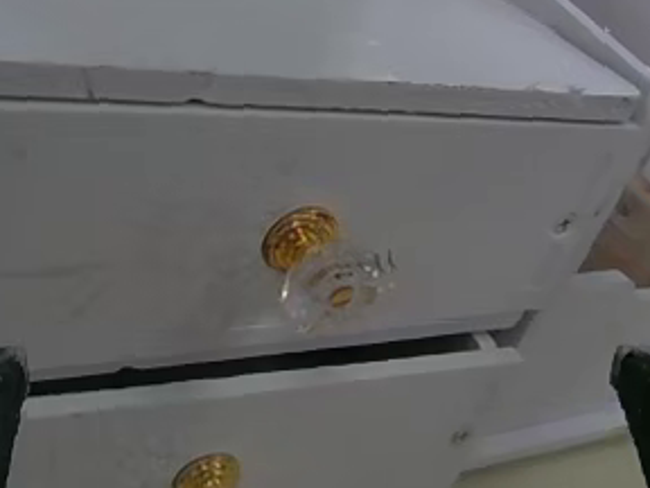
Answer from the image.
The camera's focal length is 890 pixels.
Question: How distant is point (398, 326) from point (531, 5)? Answer in inches. Number only.
Answer: 3.2

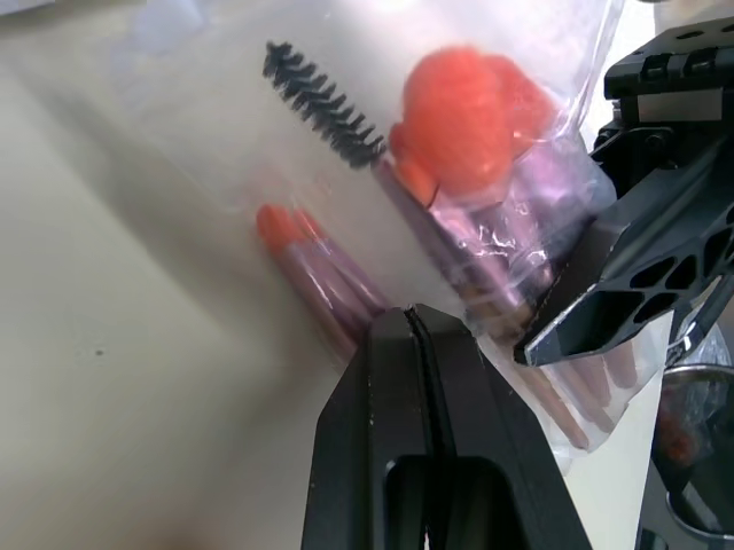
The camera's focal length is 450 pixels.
Question: How distant is point (229, 374) from point (500, 407)? Answer in inches. Number only.
Answer: 2.0

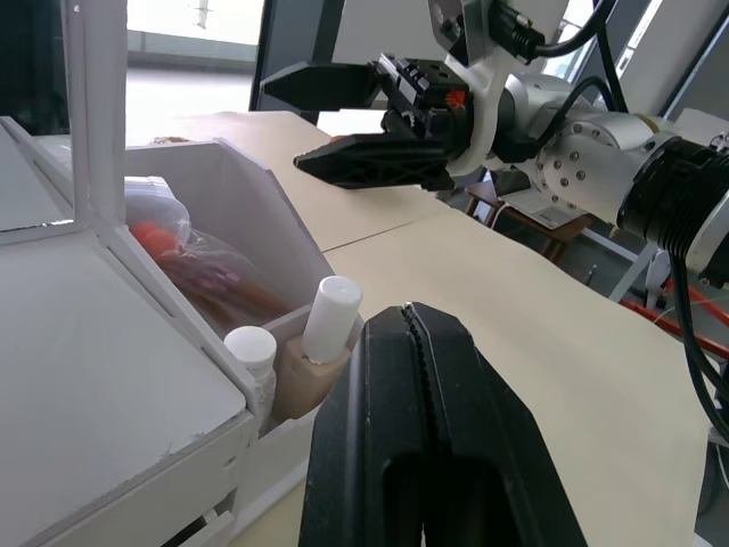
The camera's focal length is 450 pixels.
Question: How distant is point (229, 305) from point (573, 120)? Answer in inches. Number only.
Answer: 9.2

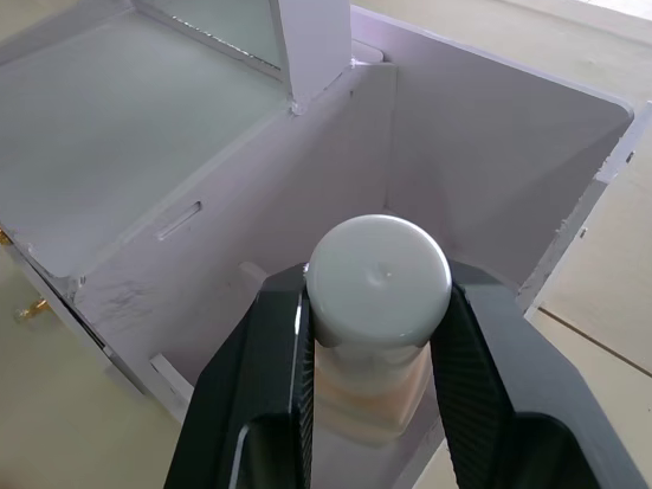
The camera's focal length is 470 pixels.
Question: How distant is point (376, 397) from point (579, 354)? Answer in inches. Number only.
Answer: 8.0

